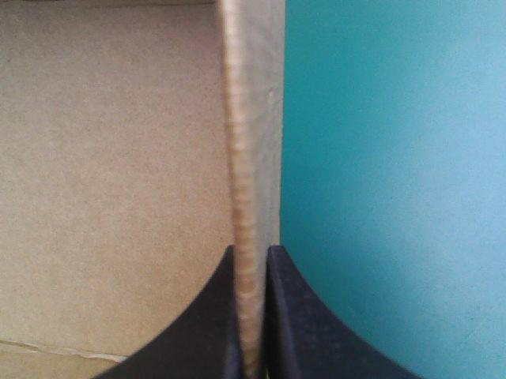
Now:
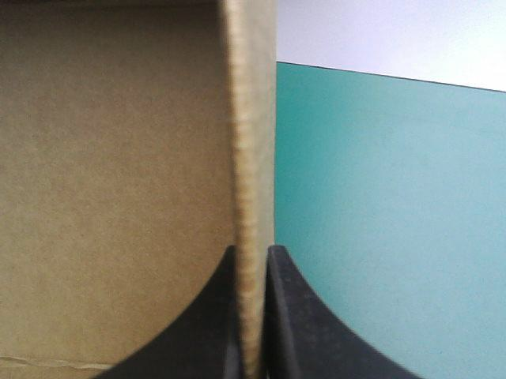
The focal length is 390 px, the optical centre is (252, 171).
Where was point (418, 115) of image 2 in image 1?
[473, 30]
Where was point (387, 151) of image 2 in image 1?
[436, 72]
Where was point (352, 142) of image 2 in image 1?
[398, 66]
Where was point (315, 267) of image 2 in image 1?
[355, 191]
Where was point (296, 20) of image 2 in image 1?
out of view
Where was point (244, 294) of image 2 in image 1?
moved
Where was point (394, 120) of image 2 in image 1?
[447, 38]
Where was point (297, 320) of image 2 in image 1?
on the gripper
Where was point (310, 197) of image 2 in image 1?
[353, 125]
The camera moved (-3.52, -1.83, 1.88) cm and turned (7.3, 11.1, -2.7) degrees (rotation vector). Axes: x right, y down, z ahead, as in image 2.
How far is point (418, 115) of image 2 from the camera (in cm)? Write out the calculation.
In image 1: (473, 30)
Lens distortion: small
With the camera's turn undone = (473, 30) rotated by (-7.3, -11.1, 2.7) degrees = (381, 101)
Shift in x = 381 - 418 = -37 px
Pixels from centre = 381 - 252 = 129 px
Depth = (focal length × move right - pixels from centre × move ahead) / shift = (390 × (-3.52) - 129 × 1.88) / (-37) = (-1372.8 - 242.52) / (-37) = -1615.32 / (-37) = 43.7 cm
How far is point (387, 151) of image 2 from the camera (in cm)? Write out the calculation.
In image 1: (436, 72)
Lens distortion: small
With the camera's turn undone = (436, 72) rotated by (-7.3, -11.1, 2.7) degrees = (350, 135)
Shift in x = 350 - 387 = -37 px
Pixels from centre = 350 - 252 = 98 px
Depth = (focal length × move right - pixels from centre × move ahead) / shift = (390 × (-3.52) - 98 × 1.88) / (-37) = (-1372.8 - 184.24) / (-37) = -1557.04 / (-37) = 42.1 cm
